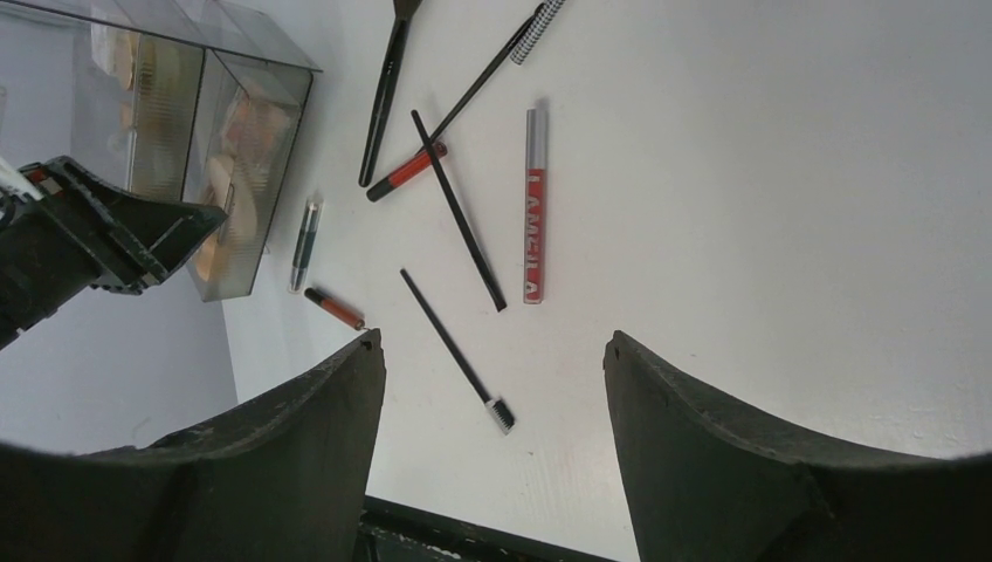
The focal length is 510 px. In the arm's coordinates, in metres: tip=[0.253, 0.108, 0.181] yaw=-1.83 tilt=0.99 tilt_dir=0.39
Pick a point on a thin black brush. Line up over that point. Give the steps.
Thin black brush: pixel (497, 406)
Going straight down, the gripper lands at: (712, 275)
Offset right in the picture ≈ -0.155 m
Offset up in the picture ≈ -0.120 m
Picture right, in the arm's axes = (cos(yaw), sin(yaw)) = (cos(-1.83), sin(-1.83)) = (-0.256, -0.967)
Picture up, in the arm's axes = (-sin(yaw), cos(yaw)) = (0.967, -0.256)
Move = offset right · picture right + offset up · picture up = -0.155 · (-0.256, -0.967) + (-0.120) · (0.967, -0.256) = (-0.076, 0.181) m
New position = tip + move = (0.253, 0.108) + (-0.076, 0.181) = (0.177, 0.289) m
Distance to move = √((-0.076)² + 0.181²) = 0.196 m
Already lined up (within 0.02 m)? 0.196 ≥ 0.02, so no
